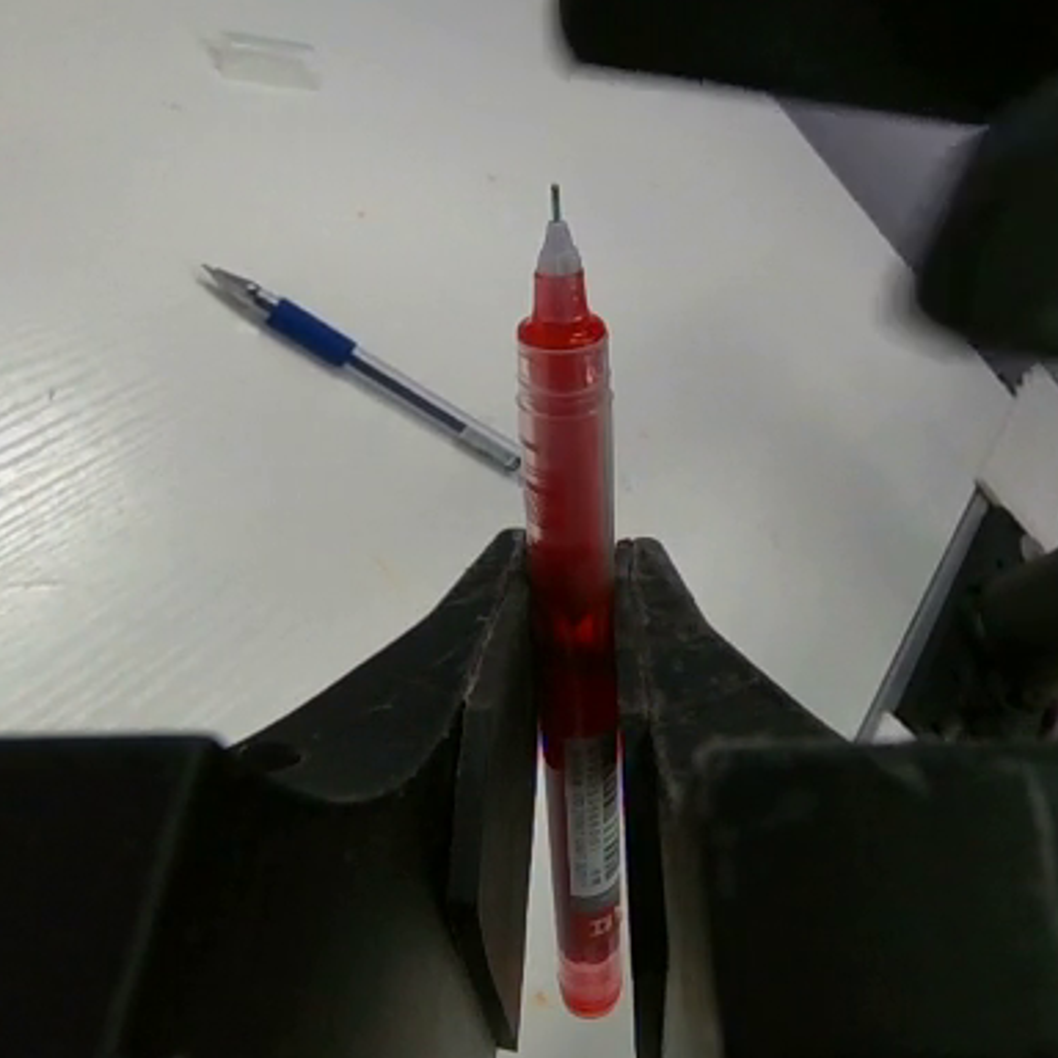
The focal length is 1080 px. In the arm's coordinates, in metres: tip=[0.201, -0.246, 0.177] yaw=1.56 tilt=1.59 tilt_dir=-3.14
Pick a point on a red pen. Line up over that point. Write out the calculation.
Red pen: at (563, 340)
Spot straight below the gripper: (168, 881)
Offset right in the picture ≈ -0.030 m (measured parallel to the ground, though from here the point appears right of the landing spot)
Offset up in the picture ≈ -0.007 m (measured parallel to the ground, though from here the point appears above the landing spot)
Picture right, in the arm's axes = (cos(yaw), sin(yaw)) = (cos(1.56), sin(1.56)) = (0.011, 1.000)
Picture up, in the arm's axes = (-sin(yaw), cos(yaw)) = (-1.000, 0.011)
Move = offset right × picture right + offset up × picture up = -0.030 × (0.011, 1.000) + (-0.007) × (-1.000, 0.011) = (0.007, -0.030) m
New position = tip + move = (0.201, -0.246) + (0.007, -0.030) = (0.208, -0.276) m
Distance to move = √(0.007² + (-0.030)²) = 0.031 m
Already lined up (within 0.02 m)? 0.031 ≥ 0.02, so no
